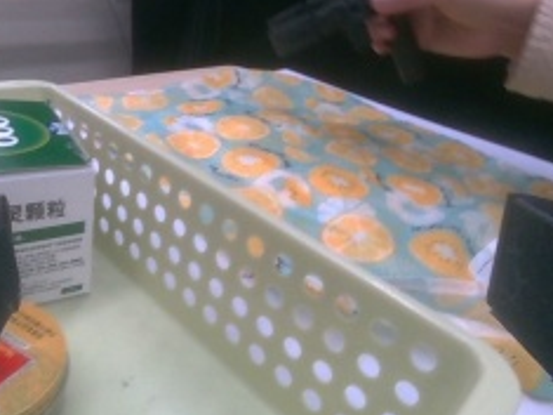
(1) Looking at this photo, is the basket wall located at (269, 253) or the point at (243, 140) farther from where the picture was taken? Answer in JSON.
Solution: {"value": "point at (243, 140)"}
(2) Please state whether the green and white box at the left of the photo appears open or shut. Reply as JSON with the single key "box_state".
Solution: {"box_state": "shut"}
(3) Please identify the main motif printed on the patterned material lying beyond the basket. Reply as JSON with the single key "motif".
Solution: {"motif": "orange slices"}
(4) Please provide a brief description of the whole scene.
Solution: A pale green perforated plastic basket holds a box with Chinese lettering and a round, yellowish container. Beyond the basket lies a teal material with a fruit print, and a hand at the top right holds a dark object. Dark gripper parts are visible at the left and right edges of the photo.
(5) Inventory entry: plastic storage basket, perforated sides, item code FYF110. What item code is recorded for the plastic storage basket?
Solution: FYF110
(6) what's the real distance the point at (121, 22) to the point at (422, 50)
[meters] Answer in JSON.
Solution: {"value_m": 1.538}
